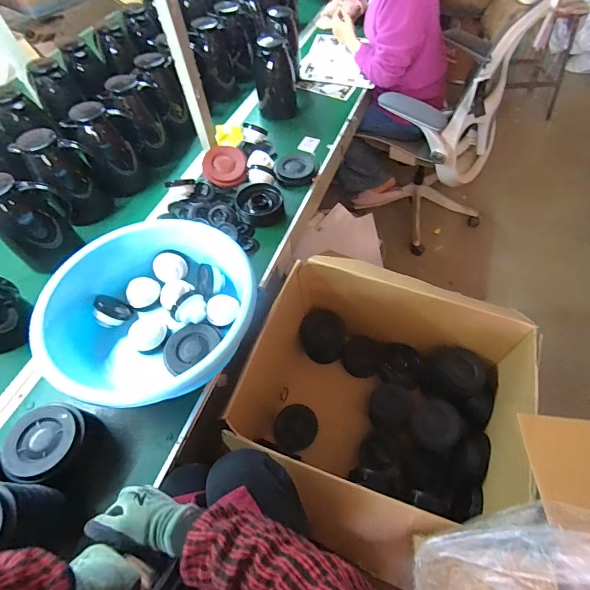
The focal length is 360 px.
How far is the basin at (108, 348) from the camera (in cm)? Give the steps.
Endpoints: (32, 310), (254, 310)
Physical size ~ 46.3 cm
Apparent size = 254 - 32 = 222 px
Distance from the camera = focal length * physical size / apparent size = 360 * 46.3 / 222 = 75.1 cm
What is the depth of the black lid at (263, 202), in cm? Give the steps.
Endpoints: (235, 205), (284, 205)
Physical size ~ 13.2 cm
Apparent size = 284 - 235 = 49 px
Distance from the camera = focal length * physical size / apparent size = 360 * 13.2 / 49 = 97.0 cm
